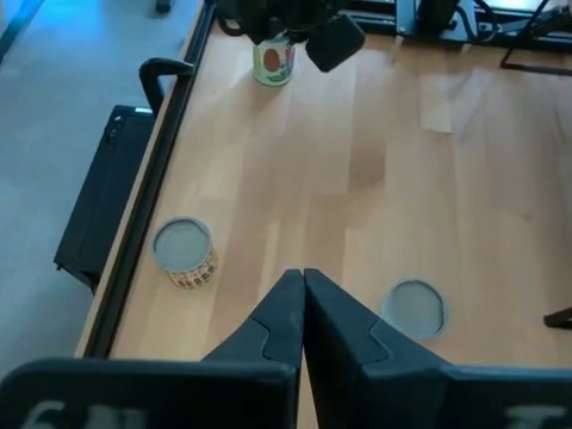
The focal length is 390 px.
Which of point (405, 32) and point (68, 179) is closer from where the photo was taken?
point (405, 32)

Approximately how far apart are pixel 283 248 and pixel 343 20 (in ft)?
0.878

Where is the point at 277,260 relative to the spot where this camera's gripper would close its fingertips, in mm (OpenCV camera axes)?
(-15, 35, 353)

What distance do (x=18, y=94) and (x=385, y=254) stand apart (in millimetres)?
1838

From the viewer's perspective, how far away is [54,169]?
1457 mm

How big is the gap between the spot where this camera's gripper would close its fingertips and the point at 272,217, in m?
0.380

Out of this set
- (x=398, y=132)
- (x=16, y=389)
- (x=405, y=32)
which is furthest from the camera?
(x=405, y=32)

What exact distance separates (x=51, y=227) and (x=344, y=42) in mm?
1308

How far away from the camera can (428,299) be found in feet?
1.383

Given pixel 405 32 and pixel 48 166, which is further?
pixel 48 166

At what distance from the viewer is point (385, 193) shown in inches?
20.16

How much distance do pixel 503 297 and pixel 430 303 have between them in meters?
0.102

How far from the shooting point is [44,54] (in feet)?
5.769

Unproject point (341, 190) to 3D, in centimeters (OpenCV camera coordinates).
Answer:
(7.2, -3.2, 51.2)

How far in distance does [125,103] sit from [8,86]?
553mm

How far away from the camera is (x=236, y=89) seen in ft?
1.921

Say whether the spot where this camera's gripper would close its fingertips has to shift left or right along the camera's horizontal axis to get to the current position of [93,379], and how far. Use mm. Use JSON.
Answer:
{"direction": "left", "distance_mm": 22}

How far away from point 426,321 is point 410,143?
0.838ft

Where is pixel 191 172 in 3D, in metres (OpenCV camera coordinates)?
(-0.129, -0.057, 0.515)

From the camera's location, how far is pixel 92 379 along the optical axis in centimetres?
3.4

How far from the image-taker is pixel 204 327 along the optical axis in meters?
0.423

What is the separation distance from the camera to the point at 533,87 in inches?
24.05

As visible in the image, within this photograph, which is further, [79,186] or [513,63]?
[79,186]

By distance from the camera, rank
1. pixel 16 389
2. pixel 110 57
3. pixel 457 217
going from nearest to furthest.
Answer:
pixel 16 389 < pixel 457 217 < pixel 110 57

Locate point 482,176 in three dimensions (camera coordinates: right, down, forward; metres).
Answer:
(0.262, -0.050, 0.531)

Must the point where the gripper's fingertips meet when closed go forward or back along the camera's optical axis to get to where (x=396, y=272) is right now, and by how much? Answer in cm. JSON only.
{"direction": "forward", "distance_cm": 35.4}

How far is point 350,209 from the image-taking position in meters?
0.499
